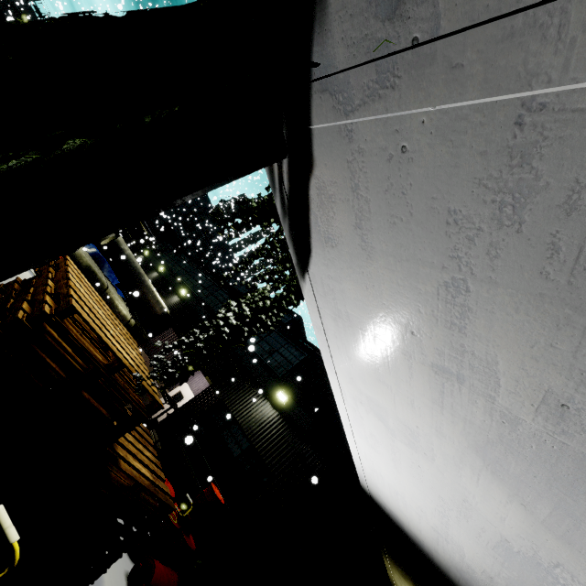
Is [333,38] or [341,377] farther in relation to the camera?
[341,377]

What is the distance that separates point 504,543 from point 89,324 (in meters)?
5.13

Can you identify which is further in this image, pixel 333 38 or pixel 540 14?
pixel 333 38

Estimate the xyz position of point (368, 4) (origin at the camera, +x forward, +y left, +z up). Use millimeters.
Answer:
(1482, -382, 1462)

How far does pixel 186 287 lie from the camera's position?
20.5 metres

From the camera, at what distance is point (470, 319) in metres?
2.01

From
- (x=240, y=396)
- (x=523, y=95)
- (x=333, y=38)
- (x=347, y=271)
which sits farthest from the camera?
(x=240, y=396)

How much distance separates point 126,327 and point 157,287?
508cm

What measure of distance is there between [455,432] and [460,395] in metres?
0.62

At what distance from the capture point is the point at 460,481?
328cm

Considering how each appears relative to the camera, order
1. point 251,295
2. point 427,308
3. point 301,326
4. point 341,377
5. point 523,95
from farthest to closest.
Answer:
point 301,326 → point 341,377 → point 251,295 → point 427,308 → point 523,95

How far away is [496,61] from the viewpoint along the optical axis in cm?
122

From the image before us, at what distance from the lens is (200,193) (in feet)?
7.61

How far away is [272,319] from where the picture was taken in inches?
154

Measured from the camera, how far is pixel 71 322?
3.45m

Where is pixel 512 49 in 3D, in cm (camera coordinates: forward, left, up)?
(116, -87, 96)

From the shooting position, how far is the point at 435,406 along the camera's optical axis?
114 inches

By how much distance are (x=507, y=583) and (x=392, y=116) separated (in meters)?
5.50

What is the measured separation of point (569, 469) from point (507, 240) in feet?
5.69

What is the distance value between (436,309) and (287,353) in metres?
11.1

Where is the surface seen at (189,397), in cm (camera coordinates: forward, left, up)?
(1494, 530, -534)

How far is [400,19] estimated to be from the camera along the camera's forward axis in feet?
4.62

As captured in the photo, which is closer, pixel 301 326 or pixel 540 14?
pixel 540 14
